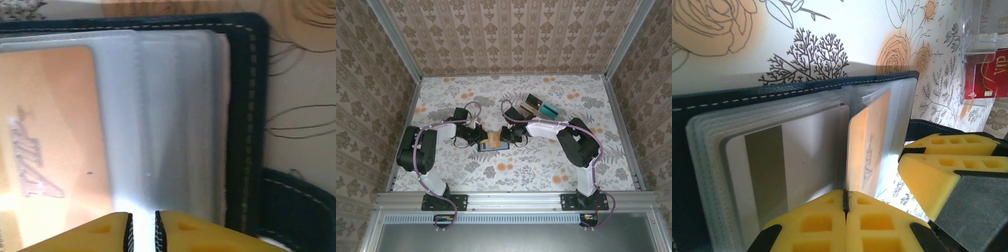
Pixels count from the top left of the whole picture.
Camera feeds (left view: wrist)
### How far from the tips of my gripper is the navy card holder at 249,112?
Looks like 4 cm.

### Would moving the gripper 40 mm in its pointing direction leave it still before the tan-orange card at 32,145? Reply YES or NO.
NO

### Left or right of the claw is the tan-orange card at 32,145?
That's left.

